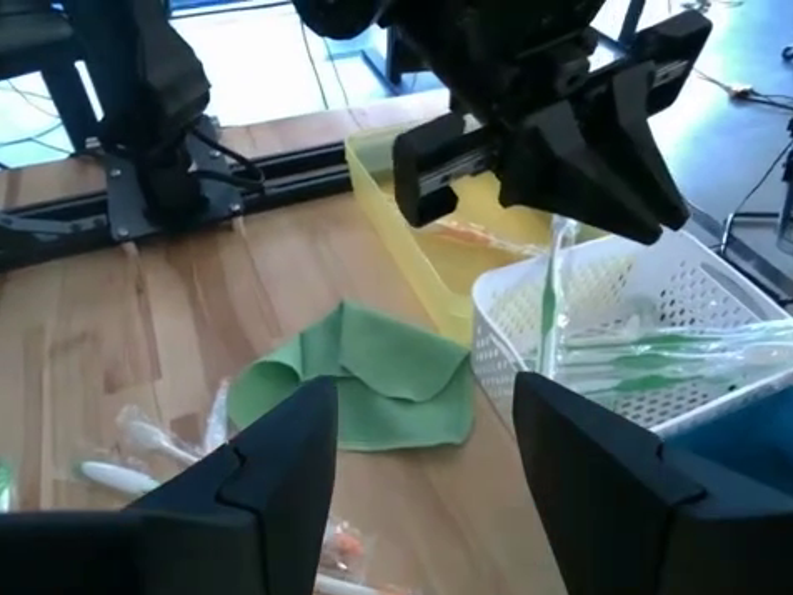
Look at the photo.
[request] Is the green toothbrush at column 550, row 317 to the gripper's left or to its right?
[reply] right
[request] The distance from the gripper fingertips to the white basket at column 707, row 309 is what (meters)? Leave out the unit.
[reply] 0.386
[request] Would a 0.1 m advance of the TCP along its approach vector fall short of the green toothbrush at column 550, row 317? Reply YES or NO.
[reply] YES
